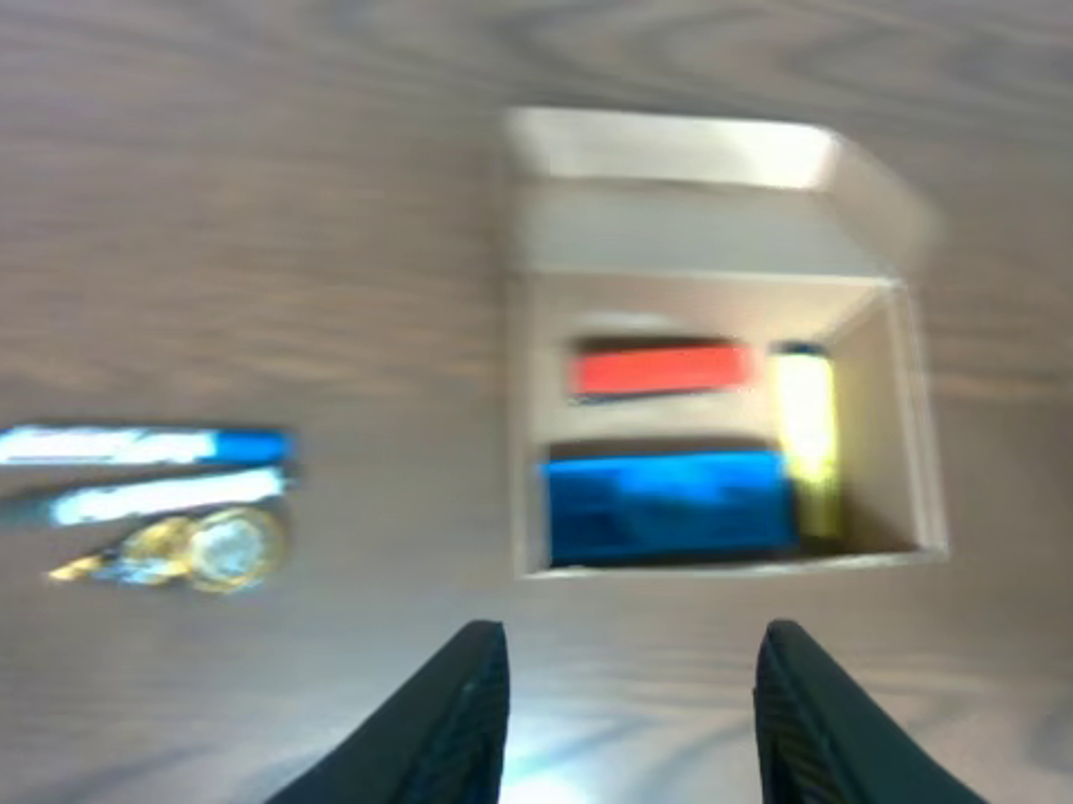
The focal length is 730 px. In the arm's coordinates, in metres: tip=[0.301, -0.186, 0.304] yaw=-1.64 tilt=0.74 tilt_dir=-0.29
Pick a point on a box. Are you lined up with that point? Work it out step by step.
Box: pixel (707, 226)
Spot straight below the gripper: (508, 610)
Gap right in the picture ≈ 0.097 m
Gap up in the picture ≈ 0.207 m
Picture right, in the arm's axes = (cos(yaw), sin(yaw)) = (cos(-1.64), sin(-1.64)) = (-0.069, -0.998)
Picture up, in the arm's axes = (-sin(yaw), cos(yaw)) = (0.998, -0.069)
Move = gap right × picture right + gap up × picture up = 0.097 × (-0.069, -0.998) + 0.207 × (0.998, -0.069) = (0.200, -0.111) m
New position = tip + move = (0.301, -0.186) + (0.200, -0.111) = (0.501, -0.297) m
Length of the move = √(0.200² + (-0.111)²) = 0.229 m
Lined up (within 0.02 m)? 0.229 ≥ 0.02, so no
